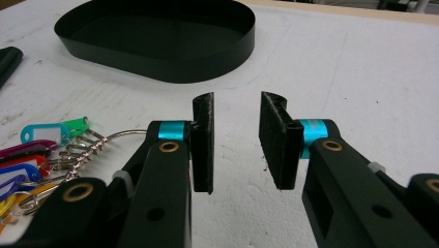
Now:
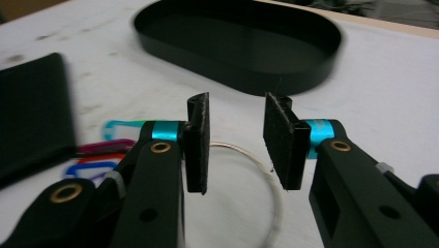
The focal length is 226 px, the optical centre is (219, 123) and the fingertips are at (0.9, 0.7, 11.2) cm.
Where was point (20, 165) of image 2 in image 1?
out of view
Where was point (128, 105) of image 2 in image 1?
[53, 109]
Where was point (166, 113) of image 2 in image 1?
[91, 111]
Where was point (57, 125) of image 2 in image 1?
out of view
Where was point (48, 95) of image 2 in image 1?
out of view
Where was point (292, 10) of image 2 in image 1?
[214, 1]
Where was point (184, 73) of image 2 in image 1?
[111, 72]
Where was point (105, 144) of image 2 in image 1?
[20, 147]
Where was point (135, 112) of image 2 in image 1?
[60, 114]
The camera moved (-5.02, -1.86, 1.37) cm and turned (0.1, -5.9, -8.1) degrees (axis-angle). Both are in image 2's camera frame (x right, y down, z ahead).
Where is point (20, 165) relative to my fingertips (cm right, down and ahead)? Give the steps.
In image 1: out of view, so can't triangulate
Depth by eye ≈ 18.1 cm
Right of the camera ≈ -16.1 cm
Down from the camera ≈ 3.4 cm
Offset = (right, down, depth) − fingertips = (-16.1, 3.4, 18.1) − (0.9, 0.7, 11.2) = (-17.0, 2.7, 6.9) cm
Between the fingers? no
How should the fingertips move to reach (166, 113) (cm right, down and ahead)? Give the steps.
In image 1: (91, 111)
Lens distortion: small
Without the rotation = (91, 111) rotated by (-0.1, 5.9, 8.1) degrees = (123, 97)
Disparity in x = 123 − 166 = -43 px
Pixels from centre = 123 − 219 = -96 px
Depth = (focal length × move right − pixels from centre × move ahead) ÷ disparity = (226 × (-5.02) − (-96) × 1.37) ÷ (-43) = (-1134.52 − (-131.52)) ÷ (-43) = -1003 ÷ (-43) = 23.3 cm
Right of the camera = (x − centre x) × depth ÷ focal length = (166 − 219) × 23.3 ÷ 226 = -5.5 cm
Down from the camera = (y − centre y) × depth ÷ focal length = (113 − 123) × 23.3 ÷ 226 = -1.0 cm
Offset = (right, down, depth) − fingertips = (-5.5, -1.0, 23.3) − (0.9, 0.7, 11.2) = (-6.4, -1.7, 12.1) cm
Between the fingers? no
